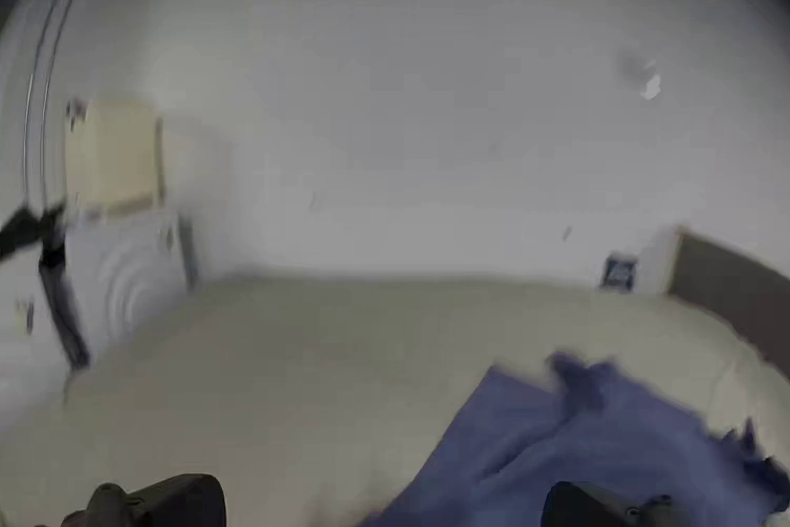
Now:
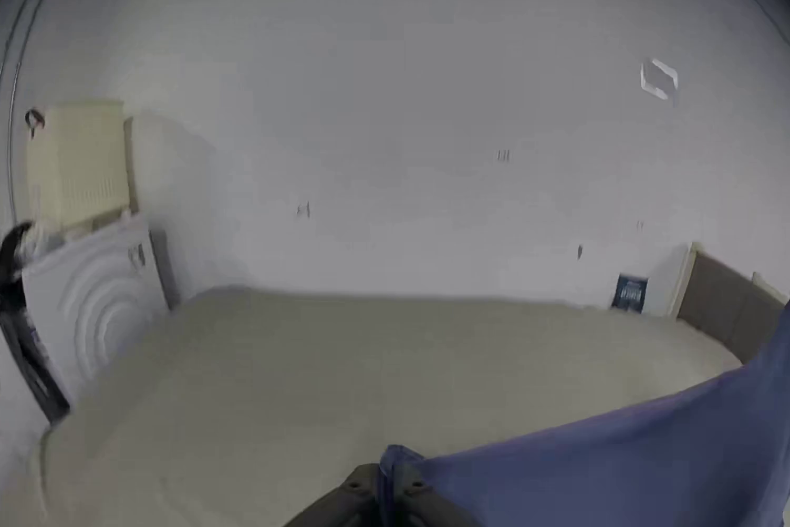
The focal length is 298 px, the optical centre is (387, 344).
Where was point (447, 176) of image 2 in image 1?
[442, 167]
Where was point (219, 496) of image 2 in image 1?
[234, 396]
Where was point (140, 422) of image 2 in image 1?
[165, 356]
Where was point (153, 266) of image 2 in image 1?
[179, 247]
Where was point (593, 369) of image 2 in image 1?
[576, 323]
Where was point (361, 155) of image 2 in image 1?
[367, 151]
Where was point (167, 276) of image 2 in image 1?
[189, 261]
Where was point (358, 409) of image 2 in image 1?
[360, 339]
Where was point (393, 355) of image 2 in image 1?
[392, 308]
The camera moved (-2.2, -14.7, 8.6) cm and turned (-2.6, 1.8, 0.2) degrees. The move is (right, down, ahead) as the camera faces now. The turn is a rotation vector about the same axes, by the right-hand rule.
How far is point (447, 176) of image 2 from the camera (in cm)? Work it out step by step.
In image 1: (442, 167)
Lens distortion: too large to triangulate
Depth ≈ 82.4 cm
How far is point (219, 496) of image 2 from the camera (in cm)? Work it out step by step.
In image 1: (234, 396)
Lens distortion: too large to triangulate
Depth ≈ 34.0 cm
